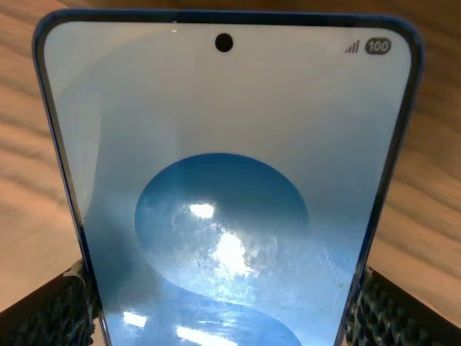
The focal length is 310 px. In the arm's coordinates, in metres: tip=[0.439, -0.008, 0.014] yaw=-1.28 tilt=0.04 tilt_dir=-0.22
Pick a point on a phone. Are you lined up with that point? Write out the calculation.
Phone: at (229, 113)
Where the gripper would land: (223, 283)
Gap right in the image ~ 0.001 m
Gap up in the image ~ 0.055 m
Image right, in the arm's axes = (cos(yaw), sin(yaw)) = (cos(-1.28), sin(-1.28)) = (0.287, -0.958)
Image up, in the arm's axes = (-sin(yaw), cos(yaw)) = (0.958, 0.287)
Move = gap right * image right + gap up * image up = 0.001 * (0.287, -0.958) + 0.055 * (0.958, 0.287) = (0.053, 0.015) m
Target = tip + move = (0.439, -0.008) + (0.053, 0.015) = (0.492, 0.007) m
Distance to move = sqrt(0.053**2 + 0.015**2) = 0.055 m
Lined up (within 0.02 m)? 0.055 >= 0.02, so no
